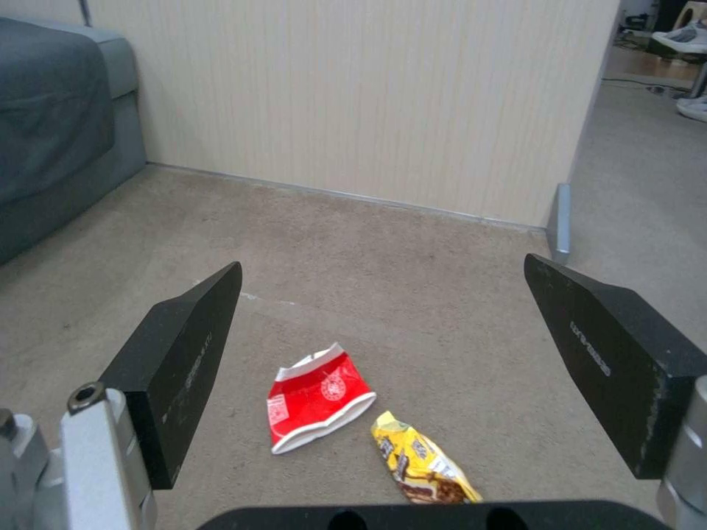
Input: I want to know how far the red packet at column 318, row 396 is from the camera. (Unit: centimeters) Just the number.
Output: 57.1
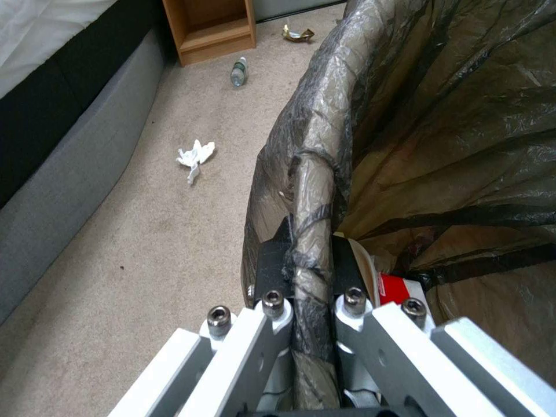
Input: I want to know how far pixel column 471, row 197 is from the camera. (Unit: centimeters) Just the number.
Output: 22.5
